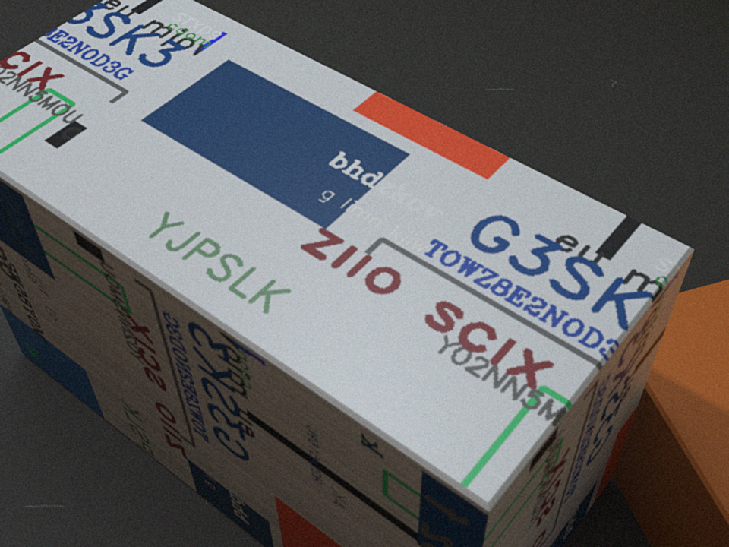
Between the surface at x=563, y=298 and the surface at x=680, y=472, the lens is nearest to the surface at x=563, y=298.
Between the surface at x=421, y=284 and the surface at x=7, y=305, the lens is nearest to the surface at x=421, y=284.
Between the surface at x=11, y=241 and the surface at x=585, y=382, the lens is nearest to the surface at x=585, y=382.
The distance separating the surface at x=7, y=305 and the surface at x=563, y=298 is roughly 15.1 centimeters.
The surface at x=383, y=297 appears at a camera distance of 17.2 centimeters.
